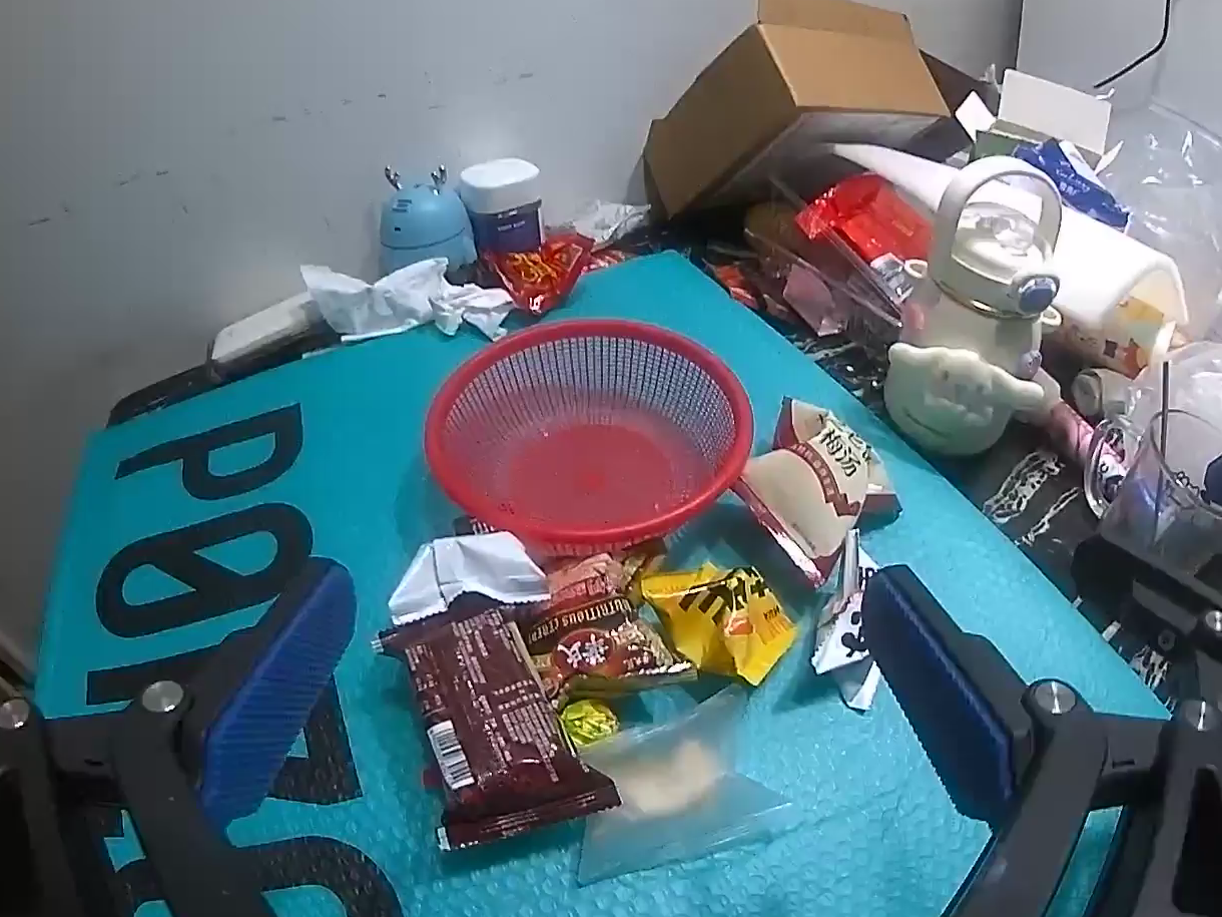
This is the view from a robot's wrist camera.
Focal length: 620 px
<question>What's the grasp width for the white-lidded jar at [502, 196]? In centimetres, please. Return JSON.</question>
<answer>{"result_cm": 6.8}</answer>
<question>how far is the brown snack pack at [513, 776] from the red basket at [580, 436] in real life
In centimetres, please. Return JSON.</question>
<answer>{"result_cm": 24.2}</answer>
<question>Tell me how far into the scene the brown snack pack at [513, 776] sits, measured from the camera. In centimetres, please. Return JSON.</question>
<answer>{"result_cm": 18.6}</answer>
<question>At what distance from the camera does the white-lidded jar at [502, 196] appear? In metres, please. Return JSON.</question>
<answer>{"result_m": 0.527}</answer>
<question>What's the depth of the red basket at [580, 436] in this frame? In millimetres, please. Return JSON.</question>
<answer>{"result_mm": 403}</answer>
